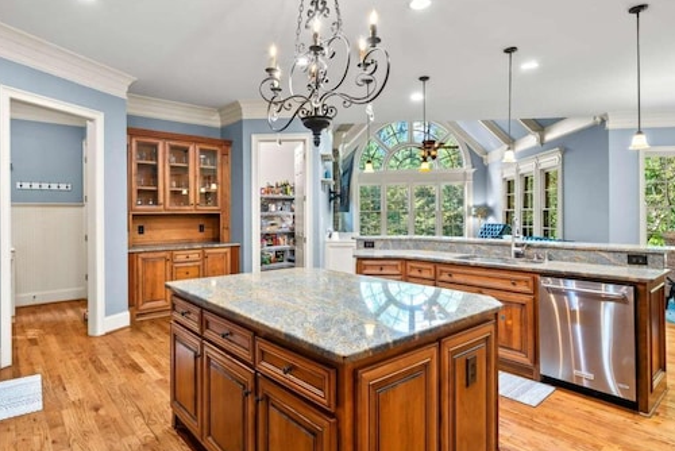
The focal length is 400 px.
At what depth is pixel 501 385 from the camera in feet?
10.0

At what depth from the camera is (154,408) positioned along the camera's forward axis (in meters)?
2.59

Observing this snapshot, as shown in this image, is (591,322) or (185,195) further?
(185,195)

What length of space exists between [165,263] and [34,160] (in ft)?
7.87

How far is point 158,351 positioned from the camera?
3.60 m

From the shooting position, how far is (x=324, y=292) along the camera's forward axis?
2067mm

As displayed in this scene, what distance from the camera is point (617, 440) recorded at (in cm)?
237

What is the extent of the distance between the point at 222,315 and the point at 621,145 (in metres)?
6.46

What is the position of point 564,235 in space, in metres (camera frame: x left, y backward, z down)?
(-3.83, -6.98, 0.16)

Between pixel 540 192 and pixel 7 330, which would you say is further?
pixel 540 192

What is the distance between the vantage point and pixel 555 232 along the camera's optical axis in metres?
7.33

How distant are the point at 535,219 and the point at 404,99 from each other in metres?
4.30

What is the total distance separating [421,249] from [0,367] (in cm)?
400

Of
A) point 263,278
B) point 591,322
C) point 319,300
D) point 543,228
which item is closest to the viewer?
point 319,300

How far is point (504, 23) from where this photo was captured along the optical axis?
3.09m

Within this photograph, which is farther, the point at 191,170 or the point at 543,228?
the point at 543,228

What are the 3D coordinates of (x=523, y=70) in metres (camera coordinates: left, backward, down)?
(-1.90, -4.16, -1.59)

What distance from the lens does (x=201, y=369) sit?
6.41 feet

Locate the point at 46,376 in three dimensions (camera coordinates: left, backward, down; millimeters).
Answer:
(2278, -3024, 1174)

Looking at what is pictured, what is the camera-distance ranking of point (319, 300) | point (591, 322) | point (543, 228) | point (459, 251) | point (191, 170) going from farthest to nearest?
point (543, 228)
point (191, 170)
point (459, 251)
point (591, 322)
point (319, 300)

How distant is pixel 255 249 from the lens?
203 inches

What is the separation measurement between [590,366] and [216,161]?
454 centimetres

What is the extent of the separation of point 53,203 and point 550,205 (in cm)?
815
